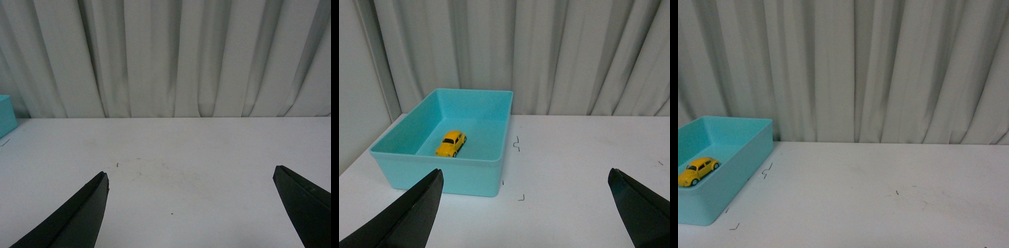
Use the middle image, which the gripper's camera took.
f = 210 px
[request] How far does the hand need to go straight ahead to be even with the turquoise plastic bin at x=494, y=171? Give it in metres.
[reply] 0.195
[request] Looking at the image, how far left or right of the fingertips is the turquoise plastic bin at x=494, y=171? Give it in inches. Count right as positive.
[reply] -1.0
